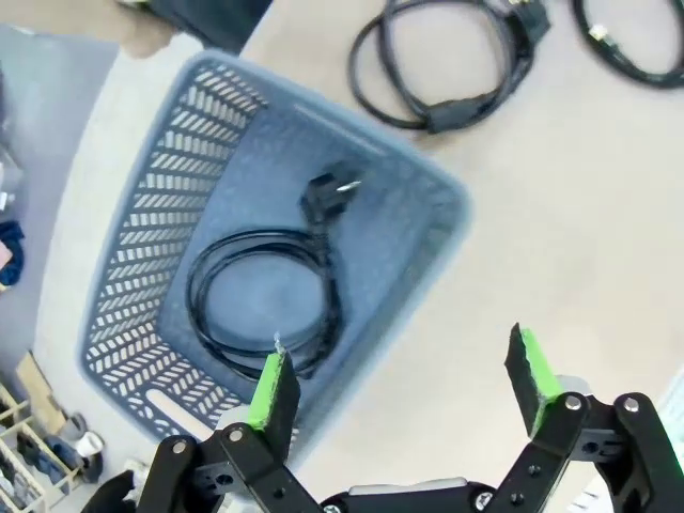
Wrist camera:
Is the camera more than 69 centimetres away from the surface at x=269, y=346? Answer yes or no. No
Quick check: how far is the surface at x=517, y=382 from the surface at x=435, y=465? A rough figure will do. My estimate is 31 centimetres.
Please report the distance between the lens and the surface at x=435, y=465. A rough figure will do. The camera is 38 centimetres from the surface at x=435, y=465.
The surface at x=111, y=404 or the surface at x=77, y=201: which one is farther away from the camera? That would be the surface at x=77, y=201.
How much is the distance from the surface at x=111, y=404 to the surface at x=37, y=440? A rough figure will do. approx 240 centimetres
What's the as-the-crow-flies distance from the surface at x=77, y=201 to the surface at x=159, y=217? A rough figure will do. It's about 165 centimetres.
